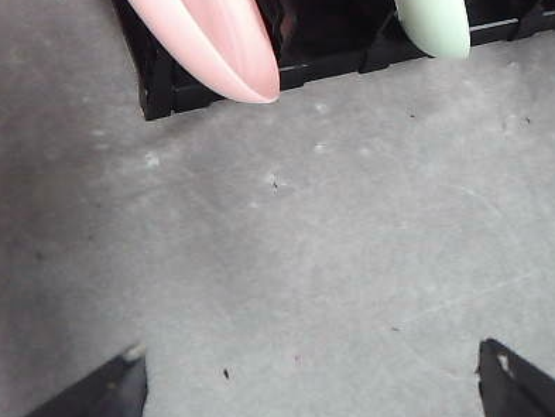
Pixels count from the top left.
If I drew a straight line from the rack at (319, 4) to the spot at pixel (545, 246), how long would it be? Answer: 23.8 cm
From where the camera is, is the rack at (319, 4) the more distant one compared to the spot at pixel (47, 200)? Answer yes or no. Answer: Yes
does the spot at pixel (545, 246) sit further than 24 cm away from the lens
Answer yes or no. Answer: Yes
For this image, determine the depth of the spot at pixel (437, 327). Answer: 41.2 cm
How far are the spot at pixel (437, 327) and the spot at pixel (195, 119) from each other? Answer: 20.7 cm
